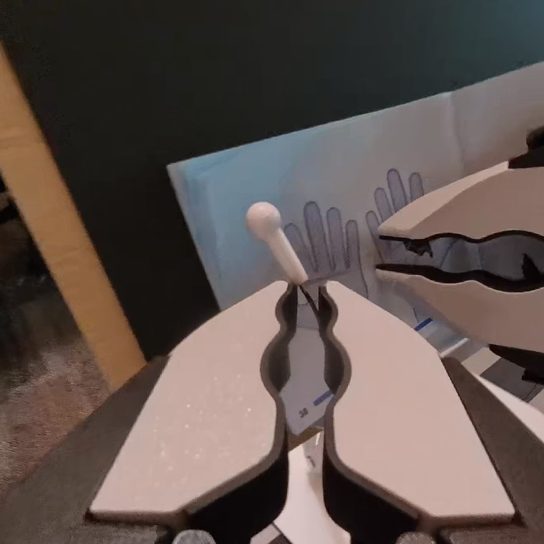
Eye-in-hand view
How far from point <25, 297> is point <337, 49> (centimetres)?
About 190.9 centimetres, straight-line.
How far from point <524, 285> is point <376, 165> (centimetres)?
About 7.5 centimetres, straight-line.
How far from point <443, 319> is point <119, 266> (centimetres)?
About 12.1 centimetres, straight-line.
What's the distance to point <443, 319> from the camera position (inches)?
Point <443, 319> sits about 6.4 inches away.
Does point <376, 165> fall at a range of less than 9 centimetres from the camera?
Nope.
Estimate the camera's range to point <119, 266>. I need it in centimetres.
It's roughly 14.2 centimetres from the lens.
